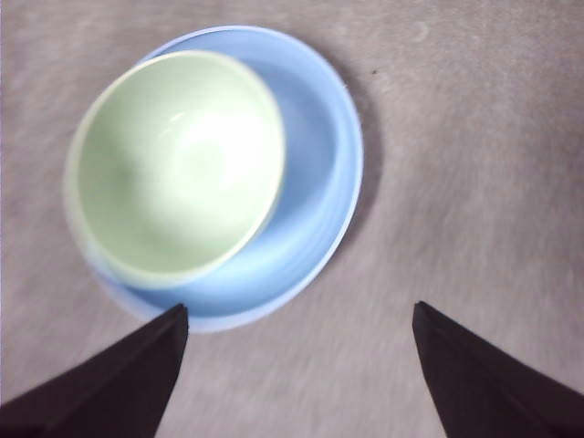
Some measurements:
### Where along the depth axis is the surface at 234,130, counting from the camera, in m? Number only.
0.292

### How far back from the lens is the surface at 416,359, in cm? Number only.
24.6

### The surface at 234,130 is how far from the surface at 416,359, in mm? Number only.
193

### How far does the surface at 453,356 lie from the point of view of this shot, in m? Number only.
0.095

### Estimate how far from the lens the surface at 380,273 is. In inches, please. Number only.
10.3

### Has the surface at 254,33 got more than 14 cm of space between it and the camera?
yes

